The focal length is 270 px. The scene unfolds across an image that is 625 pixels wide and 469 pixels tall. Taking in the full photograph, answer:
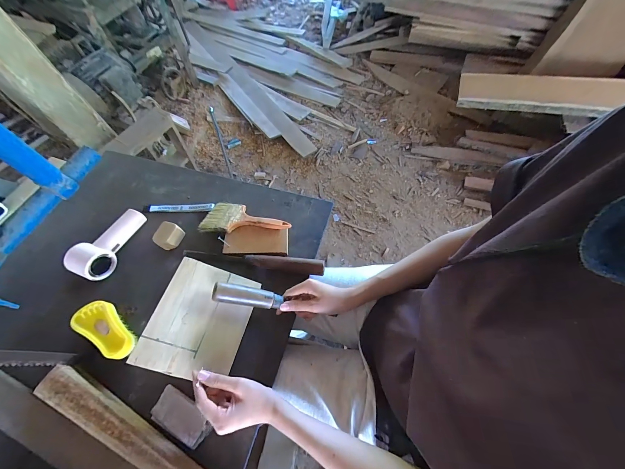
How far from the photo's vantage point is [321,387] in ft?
1.430

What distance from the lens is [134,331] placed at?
49.0 cm

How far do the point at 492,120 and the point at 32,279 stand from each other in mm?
2186

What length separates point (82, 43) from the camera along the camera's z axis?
1366mm

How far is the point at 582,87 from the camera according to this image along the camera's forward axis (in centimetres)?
128.0

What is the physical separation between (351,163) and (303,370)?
1.487 m

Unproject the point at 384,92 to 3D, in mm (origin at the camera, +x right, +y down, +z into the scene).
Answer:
(562, -1102, 2062)

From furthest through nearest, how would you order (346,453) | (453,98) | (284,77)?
(284,77) → (453,98) → (346,453)

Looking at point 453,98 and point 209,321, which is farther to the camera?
point 453,98

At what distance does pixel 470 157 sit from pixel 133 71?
1.941 meters

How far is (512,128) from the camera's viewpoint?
161.5 centimetres

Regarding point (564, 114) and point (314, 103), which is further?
point (314, 103)

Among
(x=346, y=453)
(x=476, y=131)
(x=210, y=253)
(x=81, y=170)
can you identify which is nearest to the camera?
(x=346, y=453)

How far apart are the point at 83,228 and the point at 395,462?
775mm

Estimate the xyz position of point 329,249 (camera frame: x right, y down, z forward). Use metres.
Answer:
(0.089, 0.081, 1.392)

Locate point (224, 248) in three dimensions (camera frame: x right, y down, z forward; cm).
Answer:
(-18.2, 2.8, 55.1)

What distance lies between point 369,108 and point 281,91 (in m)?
0.697

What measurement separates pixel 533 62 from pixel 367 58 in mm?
1146

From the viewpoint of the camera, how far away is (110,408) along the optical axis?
398 mm

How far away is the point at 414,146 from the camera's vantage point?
5.793ft

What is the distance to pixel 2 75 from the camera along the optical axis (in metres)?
0.852

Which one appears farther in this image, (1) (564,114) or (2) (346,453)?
(1) (564,114)

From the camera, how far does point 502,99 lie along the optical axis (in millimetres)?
1361
